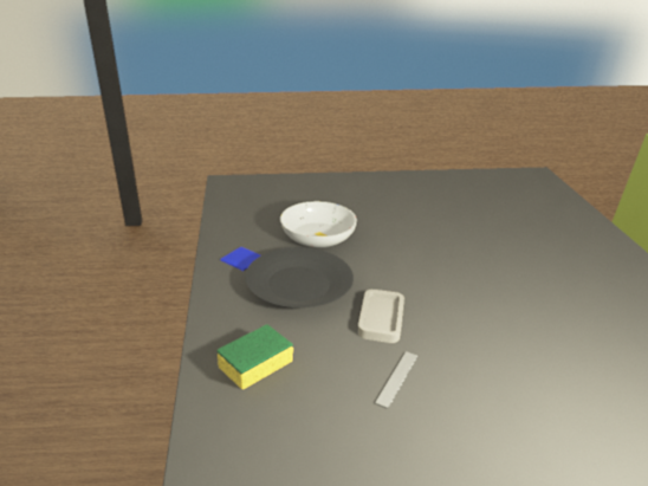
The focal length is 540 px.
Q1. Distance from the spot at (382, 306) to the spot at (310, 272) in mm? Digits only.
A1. 158

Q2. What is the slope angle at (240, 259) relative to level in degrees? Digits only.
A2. 0

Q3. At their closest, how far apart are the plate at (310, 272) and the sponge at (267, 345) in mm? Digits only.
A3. 67

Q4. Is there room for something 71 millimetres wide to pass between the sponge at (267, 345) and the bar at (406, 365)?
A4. Yes.

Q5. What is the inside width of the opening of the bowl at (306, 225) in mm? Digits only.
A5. 146

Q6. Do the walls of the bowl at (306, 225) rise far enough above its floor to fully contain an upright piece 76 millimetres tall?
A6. No.

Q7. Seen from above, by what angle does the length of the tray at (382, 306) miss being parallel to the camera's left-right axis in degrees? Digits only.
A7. 80

